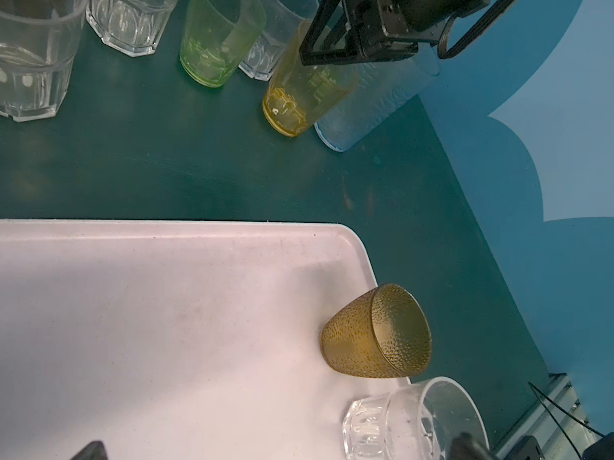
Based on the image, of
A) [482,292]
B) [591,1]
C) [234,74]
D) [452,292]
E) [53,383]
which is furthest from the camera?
[591,1]

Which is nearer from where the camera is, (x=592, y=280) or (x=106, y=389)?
(x=106, y=389)

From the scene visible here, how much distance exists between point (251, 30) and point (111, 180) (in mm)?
195

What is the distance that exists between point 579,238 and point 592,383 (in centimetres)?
22.8

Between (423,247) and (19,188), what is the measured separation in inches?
18.58

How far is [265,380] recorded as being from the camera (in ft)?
0.888

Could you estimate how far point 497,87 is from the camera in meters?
0.690

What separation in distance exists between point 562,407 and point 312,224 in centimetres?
53.7

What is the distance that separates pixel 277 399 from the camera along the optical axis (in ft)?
0.886

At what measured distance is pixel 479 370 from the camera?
0.474m

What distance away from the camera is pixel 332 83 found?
36.3 cm

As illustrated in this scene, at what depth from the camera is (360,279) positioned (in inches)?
15.52

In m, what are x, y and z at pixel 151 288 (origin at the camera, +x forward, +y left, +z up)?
(0.243, 0.119, -0.042)

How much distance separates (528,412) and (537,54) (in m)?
0.555

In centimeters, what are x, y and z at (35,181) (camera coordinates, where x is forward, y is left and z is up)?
(22.7, 19.4, 3.2)

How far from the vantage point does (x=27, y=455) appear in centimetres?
16.4

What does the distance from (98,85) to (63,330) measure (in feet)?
0.662

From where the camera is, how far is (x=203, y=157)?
0.328 meters

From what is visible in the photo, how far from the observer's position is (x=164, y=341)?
0.234 meters

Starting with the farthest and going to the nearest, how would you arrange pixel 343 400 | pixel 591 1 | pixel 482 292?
pixel 591 1 > pixel 482 292 > pixel 343 400

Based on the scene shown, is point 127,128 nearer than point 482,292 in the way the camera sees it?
Yes

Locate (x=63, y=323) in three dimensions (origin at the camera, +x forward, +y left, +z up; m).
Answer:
(0.200, 0.157, -0.056)

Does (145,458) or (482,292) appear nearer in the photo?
(145,458)
